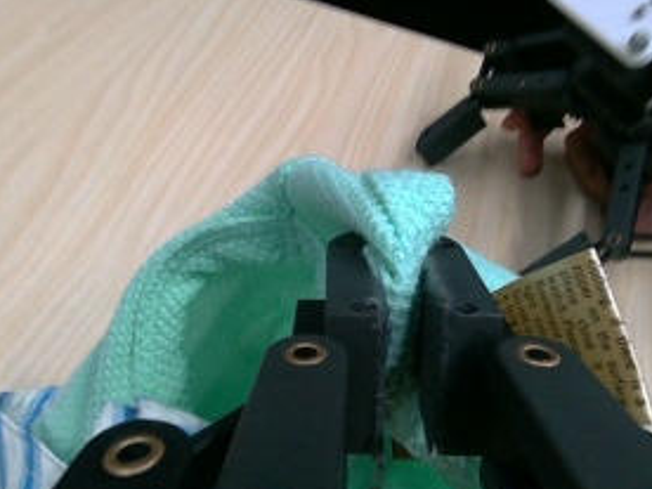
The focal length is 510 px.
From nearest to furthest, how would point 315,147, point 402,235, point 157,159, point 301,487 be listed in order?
1. point 301,487
2. point 402,235
3. point 157,159
4. point 315,147

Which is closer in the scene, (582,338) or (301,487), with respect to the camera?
(301,487)

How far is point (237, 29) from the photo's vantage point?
14.06 inches

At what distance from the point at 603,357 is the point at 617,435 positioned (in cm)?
3.4

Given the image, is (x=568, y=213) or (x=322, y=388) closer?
(x=322, y=388)

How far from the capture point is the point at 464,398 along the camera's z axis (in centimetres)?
7.5

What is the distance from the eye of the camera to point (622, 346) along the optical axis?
0.081 meters

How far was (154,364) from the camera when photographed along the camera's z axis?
0.131 metres

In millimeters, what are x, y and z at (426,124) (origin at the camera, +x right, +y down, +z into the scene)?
(64, -77, 323)

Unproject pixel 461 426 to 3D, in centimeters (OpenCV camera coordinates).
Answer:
(2.0, 2.7, 7.6)

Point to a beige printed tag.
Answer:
(579, 317)

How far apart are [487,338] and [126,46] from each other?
1.066 feet

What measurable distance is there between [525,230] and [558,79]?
8.0cm

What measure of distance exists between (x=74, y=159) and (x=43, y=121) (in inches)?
1.38

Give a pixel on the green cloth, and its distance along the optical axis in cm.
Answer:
[223,287], 14.4 cm

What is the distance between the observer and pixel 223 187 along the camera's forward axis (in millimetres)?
265

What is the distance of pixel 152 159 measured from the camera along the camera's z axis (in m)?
0.270

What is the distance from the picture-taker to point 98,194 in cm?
25.0

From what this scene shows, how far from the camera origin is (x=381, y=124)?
0.317m
